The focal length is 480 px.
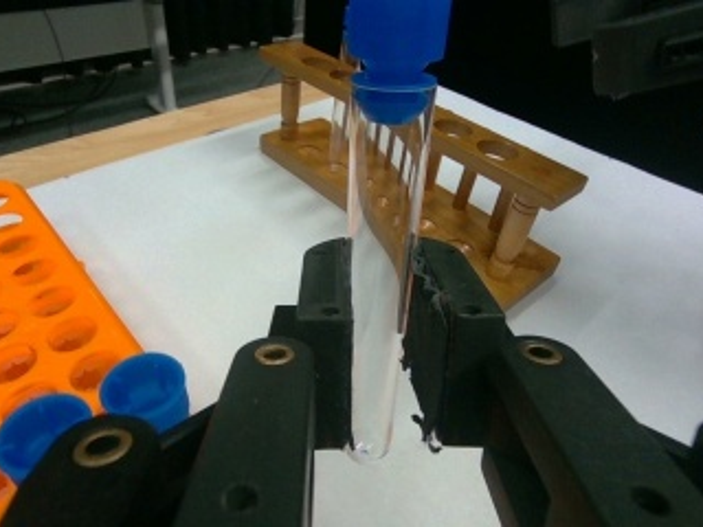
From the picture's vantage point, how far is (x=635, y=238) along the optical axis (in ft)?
1.194

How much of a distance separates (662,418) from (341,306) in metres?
0.239

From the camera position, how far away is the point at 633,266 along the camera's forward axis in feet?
1.107

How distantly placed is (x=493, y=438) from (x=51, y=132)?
1.920m

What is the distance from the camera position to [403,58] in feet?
0.200

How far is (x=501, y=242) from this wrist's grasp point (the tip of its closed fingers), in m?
0.183

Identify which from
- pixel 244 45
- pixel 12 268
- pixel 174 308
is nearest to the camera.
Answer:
pixel 12 268

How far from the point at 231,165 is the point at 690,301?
0.339 meters

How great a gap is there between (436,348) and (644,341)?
25.9 cm

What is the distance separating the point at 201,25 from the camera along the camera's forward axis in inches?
84.82

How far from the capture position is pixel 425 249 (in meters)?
0.098

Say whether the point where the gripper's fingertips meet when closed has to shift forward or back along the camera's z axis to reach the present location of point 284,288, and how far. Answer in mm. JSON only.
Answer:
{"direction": "forward", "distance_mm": 171}

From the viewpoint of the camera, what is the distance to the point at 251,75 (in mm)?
2182

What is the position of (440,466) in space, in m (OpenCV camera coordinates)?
(0.039, 0.090, 0.211)

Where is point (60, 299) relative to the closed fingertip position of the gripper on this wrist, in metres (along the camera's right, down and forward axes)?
(-0.131, 0.013, 0.087)

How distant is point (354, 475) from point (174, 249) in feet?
0.586

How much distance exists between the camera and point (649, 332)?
28.9 centimetres

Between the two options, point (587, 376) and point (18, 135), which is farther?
point (18, 135)

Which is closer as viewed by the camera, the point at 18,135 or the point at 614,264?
the point at 614,264

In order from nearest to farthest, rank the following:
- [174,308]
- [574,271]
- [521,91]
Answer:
[174,308] → [574,271] → [521,91]

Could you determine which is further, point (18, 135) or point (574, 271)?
point (18, 135)

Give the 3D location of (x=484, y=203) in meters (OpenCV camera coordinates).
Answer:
(0.103, -0.047, 0.375)

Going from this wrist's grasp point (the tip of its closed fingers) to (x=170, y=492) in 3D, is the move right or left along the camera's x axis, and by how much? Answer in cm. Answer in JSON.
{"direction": "left", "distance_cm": 3.0}

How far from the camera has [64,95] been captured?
5.952 ft

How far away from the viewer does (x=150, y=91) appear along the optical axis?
75.91 inches

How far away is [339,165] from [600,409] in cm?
32.3

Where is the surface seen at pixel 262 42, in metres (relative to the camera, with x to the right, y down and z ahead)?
(-0.464, -1.145, 2.451)
